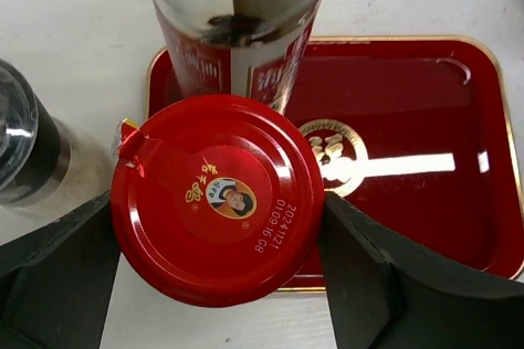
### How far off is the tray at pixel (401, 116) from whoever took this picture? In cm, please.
About 30.0 centimeters.

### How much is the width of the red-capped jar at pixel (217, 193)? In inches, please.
About 2.5 inches.

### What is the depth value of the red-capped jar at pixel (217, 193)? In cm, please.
About 13.0 centimeters.

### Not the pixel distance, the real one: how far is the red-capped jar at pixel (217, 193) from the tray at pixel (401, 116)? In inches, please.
About 8.4 inches.

